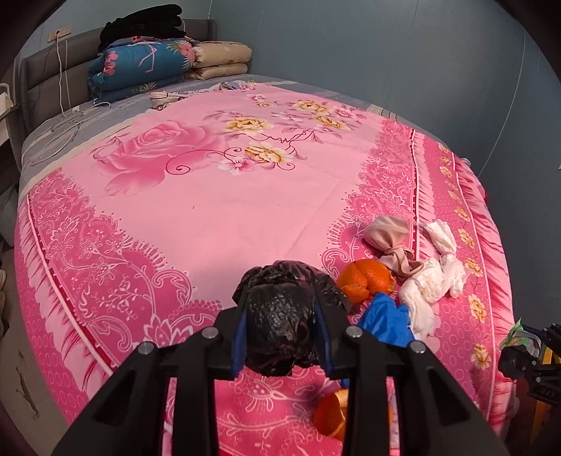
the surface at (441, 287) distance from lens:
21.6 cm.
distance camera to the surface at (153, 267):
19.9 cm.
the surface at (280, 393) camera range:
14.1 cm.
nearer of the surface at (428, 295) and the surface at (301, 401):
The surface at (301, 401).
the surface at (120, 274) camera depth:
18.3 cm.
